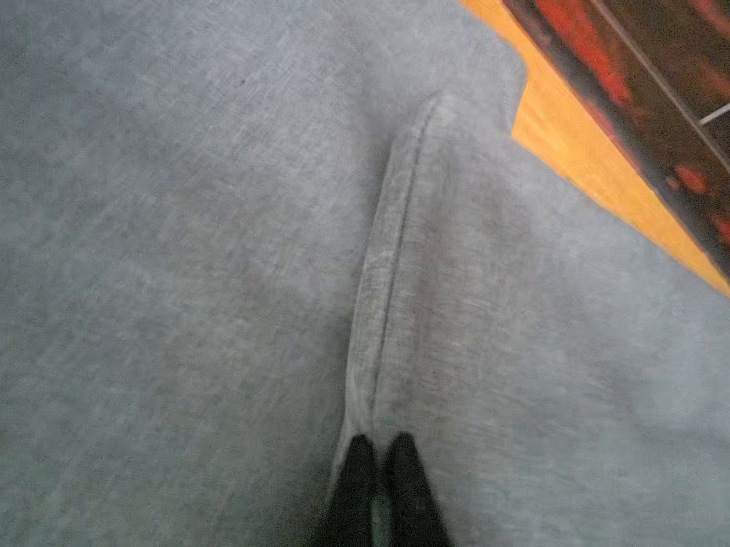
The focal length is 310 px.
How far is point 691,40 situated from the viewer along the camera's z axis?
0.763ft

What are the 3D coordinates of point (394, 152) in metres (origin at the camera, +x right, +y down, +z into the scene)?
(0.013, -0.048, 0.130)

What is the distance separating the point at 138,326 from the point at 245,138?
0.066 metres

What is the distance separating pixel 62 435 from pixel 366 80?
154 mm

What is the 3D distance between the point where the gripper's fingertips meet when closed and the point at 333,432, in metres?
0.016

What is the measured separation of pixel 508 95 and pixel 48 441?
0.835ft

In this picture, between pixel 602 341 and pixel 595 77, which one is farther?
pixel 595 77

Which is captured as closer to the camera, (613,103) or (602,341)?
(602,341)

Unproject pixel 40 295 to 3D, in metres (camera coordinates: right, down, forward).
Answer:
(-0.082, 0.005, 0.078)

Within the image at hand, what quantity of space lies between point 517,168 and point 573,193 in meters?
0.058

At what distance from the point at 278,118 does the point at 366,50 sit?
61mm

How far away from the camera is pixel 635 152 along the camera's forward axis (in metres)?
0.288

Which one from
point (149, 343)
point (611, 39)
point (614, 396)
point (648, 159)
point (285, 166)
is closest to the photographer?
point (149, 343)

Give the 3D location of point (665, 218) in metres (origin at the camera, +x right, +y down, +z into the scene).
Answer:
(0.275, -0.048, 0.276)

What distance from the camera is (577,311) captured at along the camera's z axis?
150 mm

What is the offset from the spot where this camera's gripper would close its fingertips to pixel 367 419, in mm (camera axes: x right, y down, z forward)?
(-1, -7, 1)

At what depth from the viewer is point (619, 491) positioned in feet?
0.388

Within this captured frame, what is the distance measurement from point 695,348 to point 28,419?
0.312 metres

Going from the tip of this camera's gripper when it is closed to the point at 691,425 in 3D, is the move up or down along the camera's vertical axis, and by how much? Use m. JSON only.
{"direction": "down", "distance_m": 0.026}

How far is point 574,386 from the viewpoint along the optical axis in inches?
5.09

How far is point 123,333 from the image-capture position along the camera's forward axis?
0.273 feet

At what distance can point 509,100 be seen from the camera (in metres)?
0.197

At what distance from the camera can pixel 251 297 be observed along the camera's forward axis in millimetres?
99

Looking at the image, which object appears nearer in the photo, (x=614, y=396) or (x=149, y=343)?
(x=149, y=343)

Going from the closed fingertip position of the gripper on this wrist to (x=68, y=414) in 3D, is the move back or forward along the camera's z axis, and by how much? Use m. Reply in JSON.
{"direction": "back", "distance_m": 0.020}

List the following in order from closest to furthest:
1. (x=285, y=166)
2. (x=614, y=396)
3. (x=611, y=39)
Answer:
(x=285, y=166)
(x=614, y=396)
(x=611, y=39)

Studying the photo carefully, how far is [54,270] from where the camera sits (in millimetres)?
81
